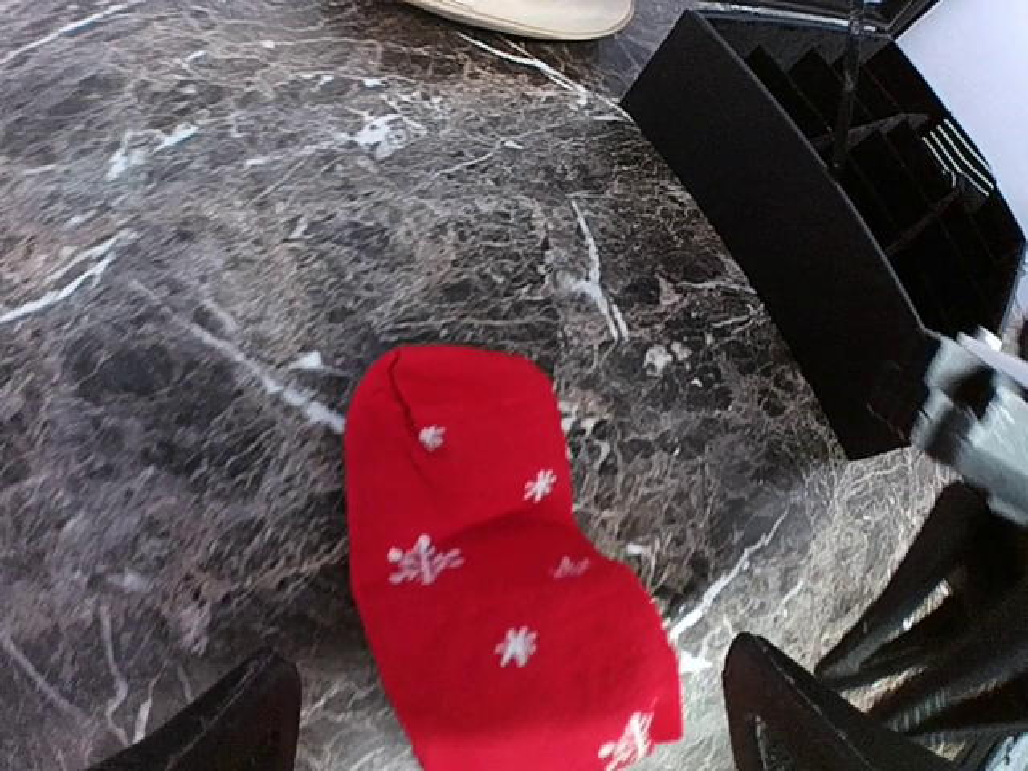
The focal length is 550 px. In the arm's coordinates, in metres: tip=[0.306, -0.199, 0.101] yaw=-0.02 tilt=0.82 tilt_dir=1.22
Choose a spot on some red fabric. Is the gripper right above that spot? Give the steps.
Red fabric: at (473, 558)
Where the gripper would land: (438, 640)
Offset right in the image ≈ 0.013 m
Offset up in the image ≈ 0.024 m
Image right, in the arm's axes = (cos(yaw), sin(yaw)) = (cos(-0.02), sin(-0.02)) = (1.000, -0.020)
Image up, in the arm's axes = (-sin(yaw), cos(yaw)) = (0.020, 1.000)
Move = offset right × image right + offset up × image up = 0.013 × (1.000, -0.020) + 0.024 × (0.020, 1.000) = (0.013, 0.024) m
Goal = tip + move = (0.306, -0.199) + (0.013, 0.024) = (0.319, -0.175) m
Length of the move = √(0.013² + 0.024²) = 0.027 m
Lined up (within 0.02 m)? 0.027 ≥ 0.02, so no
